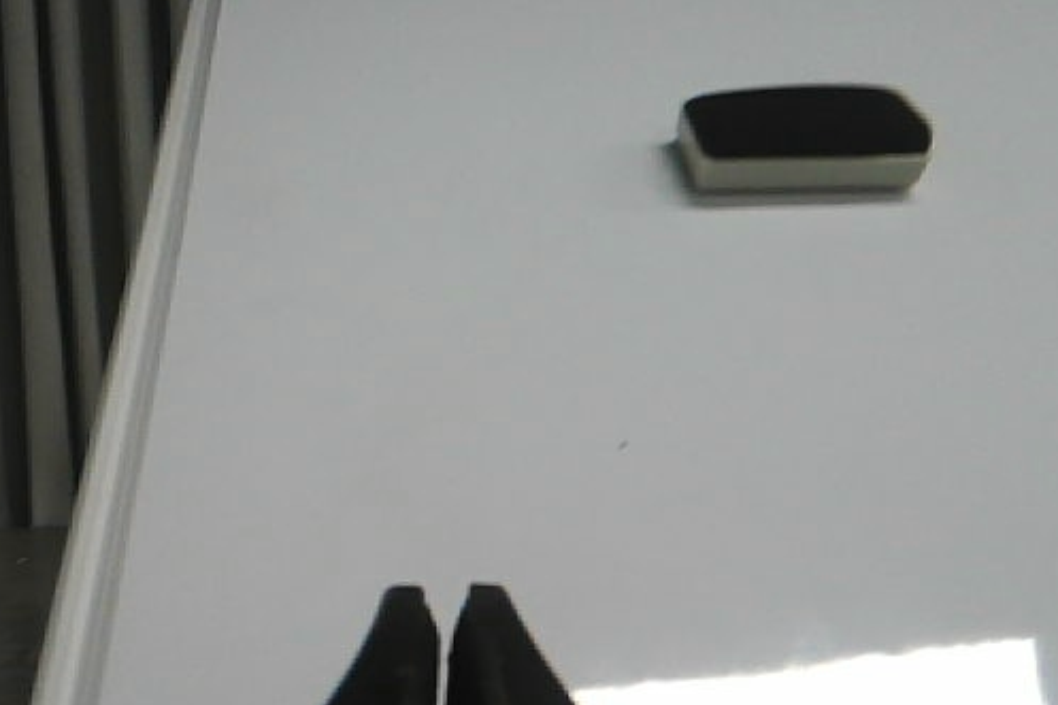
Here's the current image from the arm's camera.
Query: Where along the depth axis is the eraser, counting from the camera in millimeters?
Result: 497 mm
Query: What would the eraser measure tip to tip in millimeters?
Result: 118 mm
